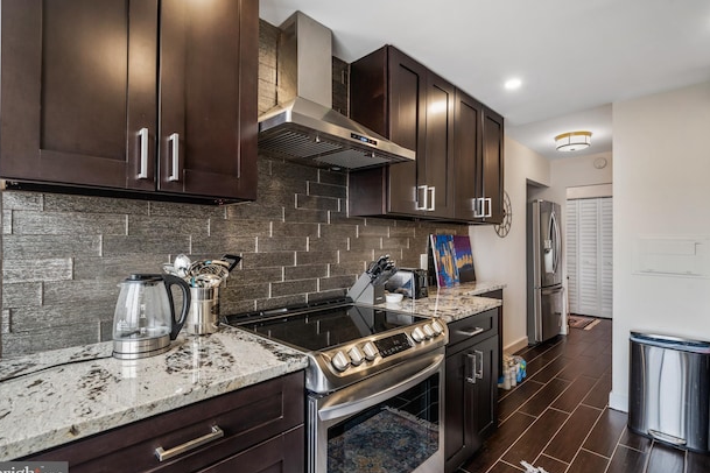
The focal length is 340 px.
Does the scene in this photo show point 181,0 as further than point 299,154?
No

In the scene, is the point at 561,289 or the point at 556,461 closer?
the point at 556,461

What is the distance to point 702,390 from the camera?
2.23 m

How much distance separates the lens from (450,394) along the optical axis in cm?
186

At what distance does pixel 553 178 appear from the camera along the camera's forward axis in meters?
5.31

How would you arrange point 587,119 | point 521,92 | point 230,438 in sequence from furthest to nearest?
point 587,119 > point 521,92 > point 230,438

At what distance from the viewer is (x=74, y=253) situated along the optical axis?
1.28 m

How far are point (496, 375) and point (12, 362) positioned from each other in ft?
8.03

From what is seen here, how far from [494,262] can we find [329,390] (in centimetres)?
316

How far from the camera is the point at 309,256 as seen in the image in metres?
2.08

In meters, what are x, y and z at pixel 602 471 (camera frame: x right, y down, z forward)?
(1.46, 1.39, 2.00)

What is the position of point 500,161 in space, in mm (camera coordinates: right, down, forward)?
(1387, -713, 3252)

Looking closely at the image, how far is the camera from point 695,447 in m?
2.21

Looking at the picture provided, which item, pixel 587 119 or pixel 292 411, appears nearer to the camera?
pixel 292 411

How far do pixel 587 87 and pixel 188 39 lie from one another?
277 cm

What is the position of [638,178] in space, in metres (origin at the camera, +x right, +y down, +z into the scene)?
(2.28, -0.46, 2.73)

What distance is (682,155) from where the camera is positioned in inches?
100

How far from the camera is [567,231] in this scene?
615 cm

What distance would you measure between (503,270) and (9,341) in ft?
13.2

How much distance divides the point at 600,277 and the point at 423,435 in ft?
18.8

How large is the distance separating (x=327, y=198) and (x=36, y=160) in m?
1.41

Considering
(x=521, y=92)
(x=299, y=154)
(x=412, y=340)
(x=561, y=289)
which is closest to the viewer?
(x=412, y=340)

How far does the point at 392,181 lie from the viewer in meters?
2.11
